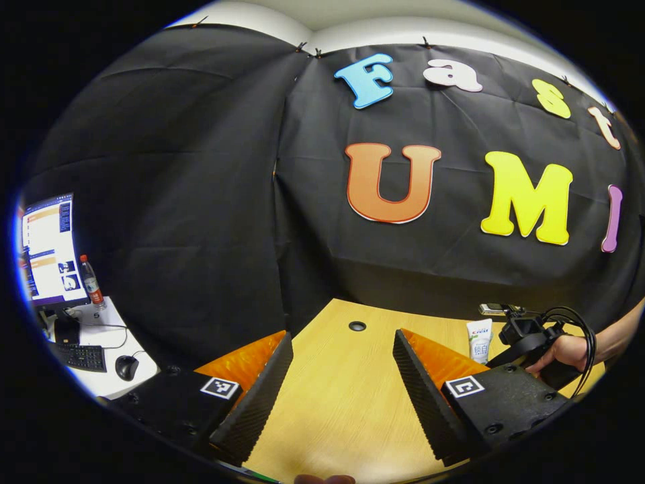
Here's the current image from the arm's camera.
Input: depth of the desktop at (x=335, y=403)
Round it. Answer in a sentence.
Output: The picture puts the desktop at (x=335, y=403) at a depth of 11 inches.
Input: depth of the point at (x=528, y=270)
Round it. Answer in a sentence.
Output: The picture puts the point at (x=528, y=270) at a depth of 17 inches.
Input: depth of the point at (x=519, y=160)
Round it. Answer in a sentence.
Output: The picture puts the point at (x=519, y=160) at a depth of 16 inches.
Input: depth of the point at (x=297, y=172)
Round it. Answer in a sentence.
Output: The picture puts the point at (x=297, y=172) at a depth of 27 inches.
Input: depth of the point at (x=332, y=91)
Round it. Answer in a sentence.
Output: The picture puts the point at (x=332, y=91) at a depth of 26 inches.
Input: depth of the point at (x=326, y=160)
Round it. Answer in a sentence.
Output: The picture puts the point at (x=326, y=160) at a depth of 27 inches.
